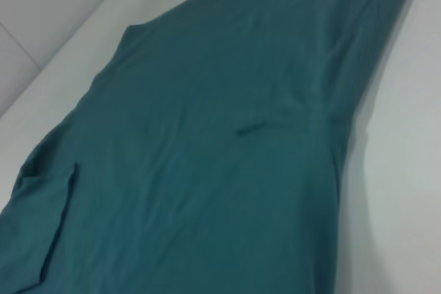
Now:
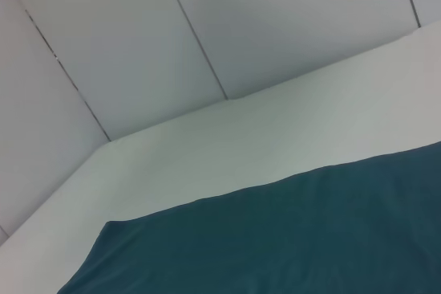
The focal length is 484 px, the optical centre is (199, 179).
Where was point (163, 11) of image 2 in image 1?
out of view
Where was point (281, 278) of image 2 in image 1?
[270, 2]
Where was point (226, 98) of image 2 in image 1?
out of view
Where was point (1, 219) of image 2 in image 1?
[35, 52]
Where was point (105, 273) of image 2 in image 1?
[132, 53]
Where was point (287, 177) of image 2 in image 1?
out of view
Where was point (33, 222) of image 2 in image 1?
[63, 52]
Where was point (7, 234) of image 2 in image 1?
[42, 66]
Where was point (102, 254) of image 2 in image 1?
[127, 44]
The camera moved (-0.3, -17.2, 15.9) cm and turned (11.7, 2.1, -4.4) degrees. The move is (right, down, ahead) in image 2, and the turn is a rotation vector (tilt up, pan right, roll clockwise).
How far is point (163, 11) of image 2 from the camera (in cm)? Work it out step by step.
Same point in image 1: out of view, so can't triangulate
Depth ≈ 96.2 cm
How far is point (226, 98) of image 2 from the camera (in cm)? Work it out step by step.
Same point in image 1: out of view, so can't triangulate
Depth ≈ 102.5 cm
